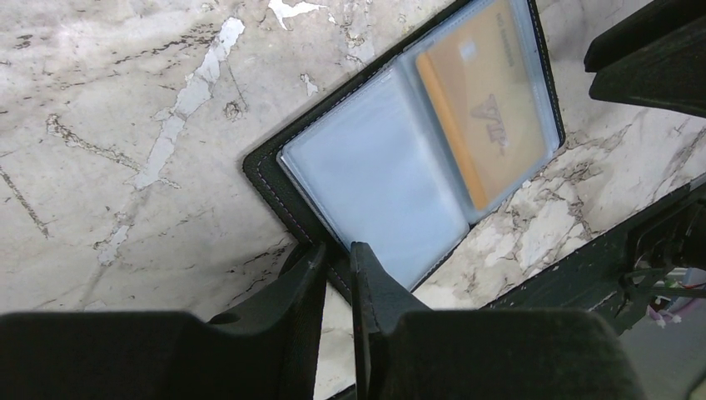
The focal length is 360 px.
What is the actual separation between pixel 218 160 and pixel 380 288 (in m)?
0.074

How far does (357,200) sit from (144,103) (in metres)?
0.082

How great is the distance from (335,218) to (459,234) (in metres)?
0.073

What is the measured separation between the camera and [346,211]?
0.149 metres

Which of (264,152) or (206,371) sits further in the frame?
(264,152)

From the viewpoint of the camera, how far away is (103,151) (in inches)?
4.28

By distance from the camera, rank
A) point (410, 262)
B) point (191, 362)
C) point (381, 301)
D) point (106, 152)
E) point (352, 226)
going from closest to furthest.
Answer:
1. point (191, 362)
2. point (381, 301)
3. point (106, 152)
4. point (352, 226)
5. point (410, 262)

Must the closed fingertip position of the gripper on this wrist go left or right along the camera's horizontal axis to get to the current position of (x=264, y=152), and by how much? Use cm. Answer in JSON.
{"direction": "left", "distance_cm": 2.6}

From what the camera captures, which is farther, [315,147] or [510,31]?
[510,31]

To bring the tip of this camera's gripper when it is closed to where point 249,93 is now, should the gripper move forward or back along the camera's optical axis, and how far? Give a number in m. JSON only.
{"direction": "back", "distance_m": 0.024}

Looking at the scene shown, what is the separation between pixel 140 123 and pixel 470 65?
0.440 ft

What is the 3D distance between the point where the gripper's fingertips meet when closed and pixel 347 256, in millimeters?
8

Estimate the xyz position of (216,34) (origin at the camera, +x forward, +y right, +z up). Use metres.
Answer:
(0.115, -0.045, 0.055)

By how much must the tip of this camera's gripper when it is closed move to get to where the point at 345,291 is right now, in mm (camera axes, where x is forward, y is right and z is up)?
(15, 2, -21)

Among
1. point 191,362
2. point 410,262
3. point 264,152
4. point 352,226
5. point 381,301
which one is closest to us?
point 191,362

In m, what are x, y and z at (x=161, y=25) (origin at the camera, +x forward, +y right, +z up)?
(0.107, -0.059, 0.054)

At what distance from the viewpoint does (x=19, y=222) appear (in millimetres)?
103

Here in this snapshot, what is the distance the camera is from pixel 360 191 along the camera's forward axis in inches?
5.90

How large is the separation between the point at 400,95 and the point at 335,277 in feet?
0.270

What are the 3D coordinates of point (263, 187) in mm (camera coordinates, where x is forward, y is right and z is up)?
(133, -34, 7)

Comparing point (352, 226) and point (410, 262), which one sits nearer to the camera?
point (352, 226)

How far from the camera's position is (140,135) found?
0.368 feet

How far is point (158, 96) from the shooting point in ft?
0.367

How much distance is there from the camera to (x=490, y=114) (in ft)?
0.568

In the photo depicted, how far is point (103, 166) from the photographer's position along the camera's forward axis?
110 mm

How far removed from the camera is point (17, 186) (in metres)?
0.101

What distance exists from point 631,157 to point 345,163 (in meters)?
0.251
